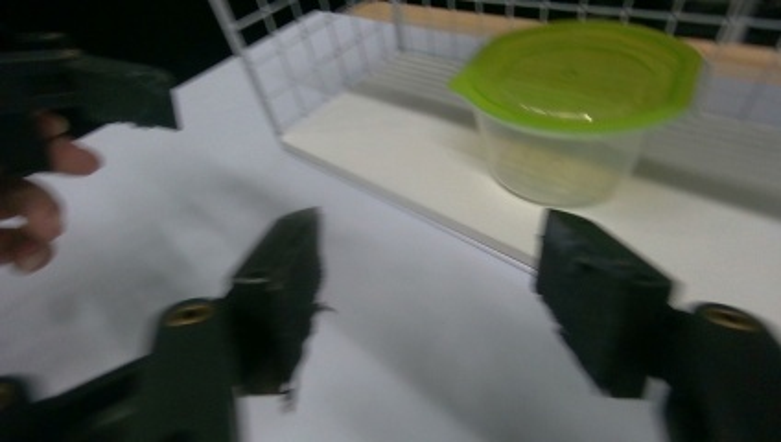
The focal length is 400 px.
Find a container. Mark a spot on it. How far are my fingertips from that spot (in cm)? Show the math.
Where the fingertips would meet: pixel (421, 251), depth ≈ 11.2 cm
Container: pixel (570, 85), depth ≈ 19.1 cm
Ahead = object depth - fingertip depth = 19.1 - 11.2 = 7.9 cm
Right of the fingertips ≈ 7.8 cm
Down from the fingertips ≈ -7.4 cm
Distance = √(ahead² + right² + down²) = √(7.9² + 7.8² + (-7.4)²) = 13.3 cm
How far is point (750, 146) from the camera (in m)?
0.219
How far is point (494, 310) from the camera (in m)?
0.196
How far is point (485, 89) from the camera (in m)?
0.194
